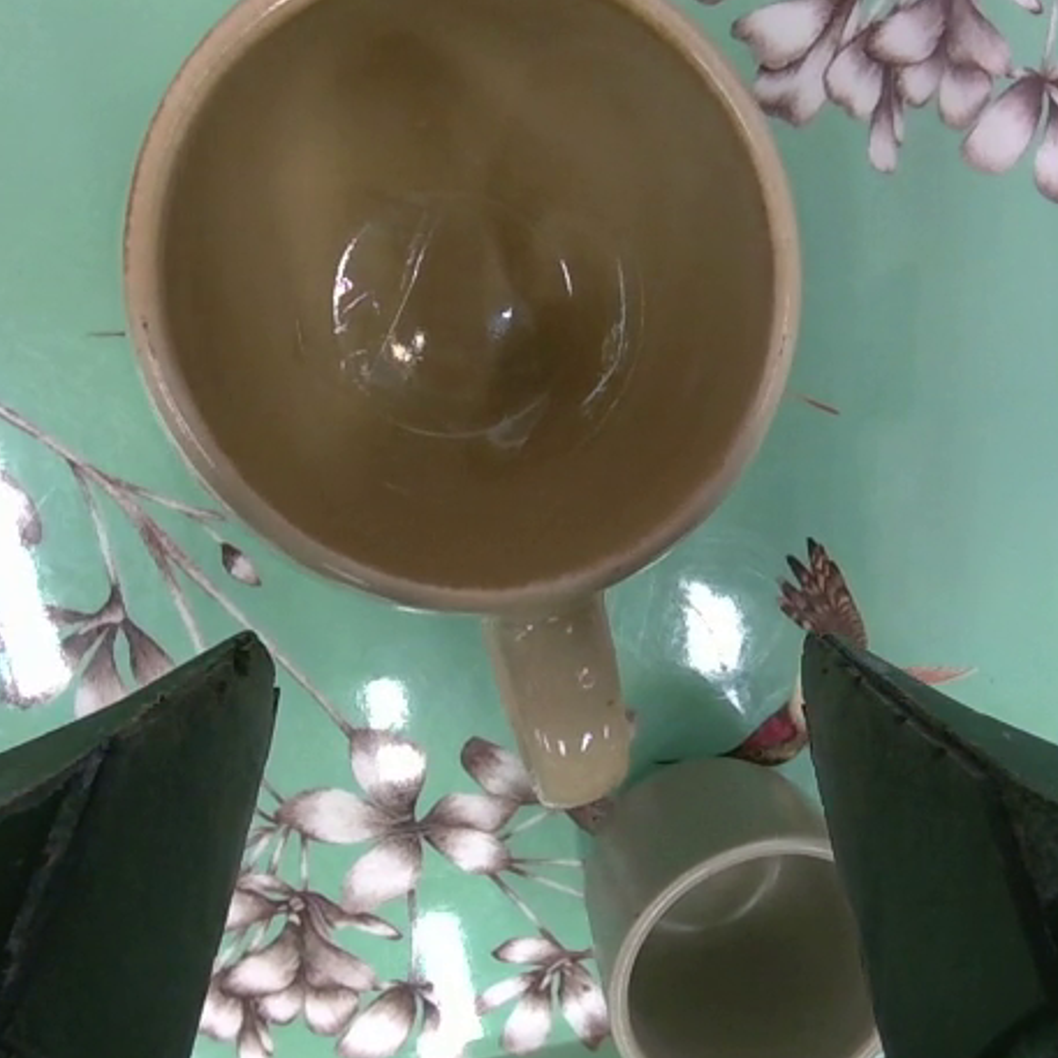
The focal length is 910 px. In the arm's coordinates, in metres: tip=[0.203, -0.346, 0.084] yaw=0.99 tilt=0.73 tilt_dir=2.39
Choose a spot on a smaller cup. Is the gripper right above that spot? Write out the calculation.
Smaller cup: at (721, 917)
Spot straight below the gripper: (536, 654)
Error right in the image ≈ 0.055 m
Error up in the image ≈ -0.089 m
Image right, in the arm's axes = (cos(yaw), sin(yaw)) = (cos(0.99), sin(0.99)) = (0.549, 0.836)
Image up, in the arm's axes = (-sin(yaw), cos(yaw)) = (-0.836, 0.549)
Move = error right * image right + error up * image up = 0.055 * (0.549, 0.836) + (-0.089) * (-0.836, 0.549) = (0.105, -0.003) m
Target = tip + move = (0.203, -0.346) + (0.105, -0.003) = (0.308, -0.349) m
Distance to move = sqrt(0.105^2 + (-0.003)^2) = 0.105 m
Lined up (within 0.02 m)? 0.105 >= 0.02, so no
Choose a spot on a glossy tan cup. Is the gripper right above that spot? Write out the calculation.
Glossy tan cup: at (464, 269)
Spot straight below the gripper: (536, 654)
Error right in the image ≈ -0.008 m
Error up in the image ≈ 0.067 m
Image right, in the arm's axes = (cos(yaw), sin(yaw)) = (cos(0.99), sin(0.99)) = (0.549, 0.836)
Image up, in the arm's axes = (-sin(yaw), cos(yaw)) = (-0.836, 0.549)
Move = error right * image right + error up * image up = -0.008 * (0.549, 0.836) + 0.067 * (-0.836, 0.549) = (-0.060, 0.030) m
Target = tip + move = (0.203, -0.346) + (-0.060, 0.030) = (0.143, -0.316) m
Distance to move = sqrt((-0.060)^2 + 0.030^2) = 0.067 m
Lined up (within 0.02 m)? 0.067 >= 0.02, so no
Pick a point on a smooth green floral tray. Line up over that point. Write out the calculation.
Smooth green floral tray: at (1005, 468)
Spot straight below the gripper: (536, 654)
Error right in the image ≈ 0.127 m
Error up in the image ≈ 0.023 m
Image right, in the arm's axes = (cos(yaw), sin(yaw)) = (cos(0.99), sin(0.99)) = (0.549, 0.836)
Image up, in the arm's axes = (-sin(yaw), cos(yaw)) = (-0.836, 0.549)
Move = error right * image right + error up * image up = 0.127 * (0.549, 0.836) + 0.023 * (-0.836, 0.549) = (0.050, 0.119) m
Target = tip + move = (0.203, -0.346) + (0.050, 0.119) = (0.253, -0.227) m
Distance to move = sqrt(0.050^2 + 0.119^2) = 0.129 m
Already lined up (within 0.02 m)? 0.129 >= 0.02, so no
